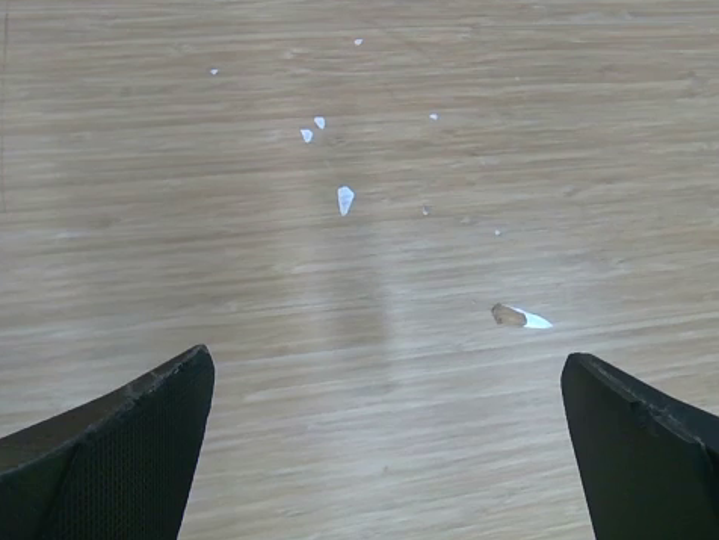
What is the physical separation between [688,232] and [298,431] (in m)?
0.269

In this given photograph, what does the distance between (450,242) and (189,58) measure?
175 mm

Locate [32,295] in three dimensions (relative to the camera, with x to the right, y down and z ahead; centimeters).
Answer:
(-16.9, 1.4, 31.9)

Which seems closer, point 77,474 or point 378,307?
point 77,474

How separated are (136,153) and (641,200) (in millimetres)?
295

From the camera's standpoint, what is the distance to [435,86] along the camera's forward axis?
34.5cm

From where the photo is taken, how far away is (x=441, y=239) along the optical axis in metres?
0.343

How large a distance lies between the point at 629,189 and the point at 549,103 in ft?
0.240

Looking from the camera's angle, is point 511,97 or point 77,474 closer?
point 77,474

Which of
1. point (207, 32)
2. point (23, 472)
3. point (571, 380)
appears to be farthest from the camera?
point (207, 32)

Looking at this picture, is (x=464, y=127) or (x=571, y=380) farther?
(x=464, y=127)

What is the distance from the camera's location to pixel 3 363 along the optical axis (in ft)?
1.038

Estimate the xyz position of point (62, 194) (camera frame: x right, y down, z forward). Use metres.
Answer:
(-0.154, -0.039, 0.322)

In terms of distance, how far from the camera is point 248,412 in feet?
1.078

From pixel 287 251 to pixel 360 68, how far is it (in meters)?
0.112

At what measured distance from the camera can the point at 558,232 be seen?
351mm

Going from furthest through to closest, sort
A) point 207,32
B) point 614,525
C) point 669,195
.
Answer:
point 669,195
point 207,32
point 614,525

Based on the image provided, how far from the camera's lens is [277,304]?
33.2 cm

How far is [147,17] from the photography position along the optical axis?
12.97 inches

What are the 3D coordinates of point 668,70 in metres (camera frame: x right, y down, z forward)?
(0.195, -0.126, 0.362)

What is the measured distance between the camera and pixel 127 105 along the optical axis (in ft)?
1.073

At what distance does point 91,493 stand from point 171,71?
0.282 m

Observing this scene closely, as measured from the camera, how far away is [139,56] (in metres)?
0.328
